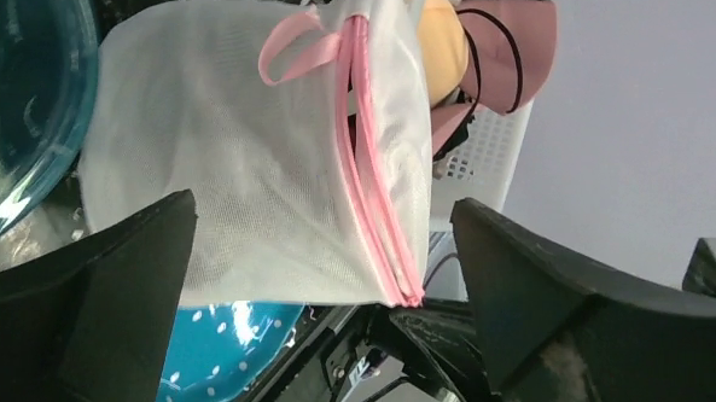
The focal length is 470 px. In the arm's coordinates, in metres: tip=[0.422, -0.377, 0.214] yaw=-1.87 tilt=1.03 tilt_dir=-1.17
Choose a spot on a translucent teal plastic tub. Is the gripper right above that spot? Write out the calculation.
Translucent teal plastic tub: at (16, 28)
Where the gripper would land: (129, 137)
Offset right in the picture ≈ -0.014 m
Offset up in the picture ≈ 0.048 m
Picture right, in the arm's axes = (cos(yaw), sin(yaw)) = (cos(-1.87), sin(-1.87)) = (-0.295, -0.956)
Picture up, in the arm's axes = (-sin(yaw), cos(yaw)) = (0.956, -0.295)
Move = offset right * picture right + offset up * picture up = -0.014 * (-0.295, -0.956) + 0.048 * (0.956, -0.295) = (0.050, -0.001) m
Target = tip + move = (0.422, -0.377) + (0.050, -0.001) = (0.472, -0.378) m
Distance to move = sqrt(0.050^2 + (-0.001)^2) = 0.050 m
Lined up (within 0.02 m)? 0.050 >= 0.02, so no
